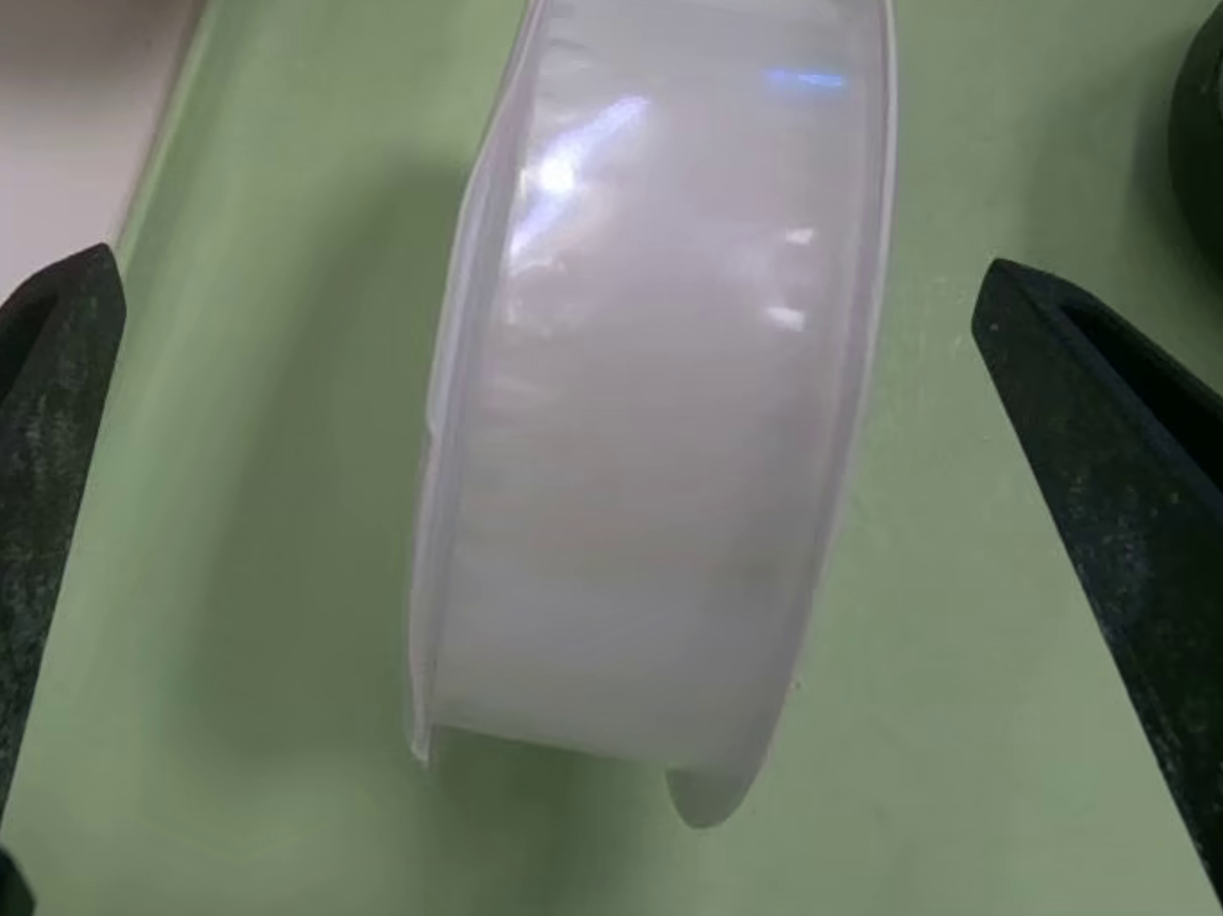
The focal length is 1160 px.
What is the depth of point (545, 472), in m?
0.099
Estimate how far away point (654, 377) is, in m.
0.098
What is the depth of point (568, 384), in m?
0.098
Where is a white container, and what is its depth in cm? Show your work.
Location: (659, 388)
Opposite edges: (440, 325), (861, 399)
Size in the image = √((861 - 440)² + (399 - 325)²) = 427 px
Actual size ≈ 3.7 cm
Distance from the camera = focal length × actual size / size in the image = 1160 × 3.7 / 427 = 10.1 cm
